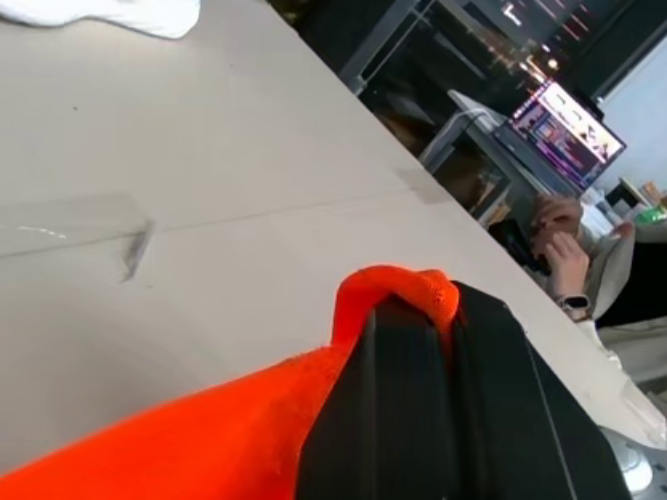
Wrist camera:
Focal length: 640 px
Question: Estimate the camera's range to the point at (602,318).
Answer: 38 inches

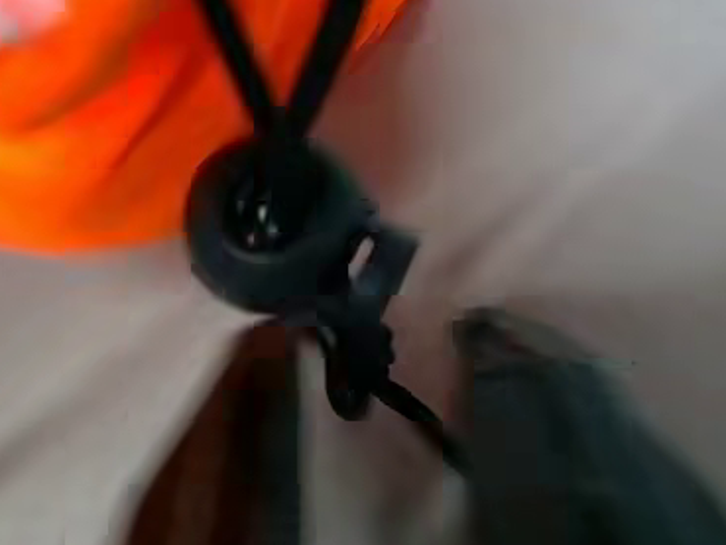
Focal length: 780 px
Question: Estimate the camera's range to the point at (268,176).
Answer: 3 inches

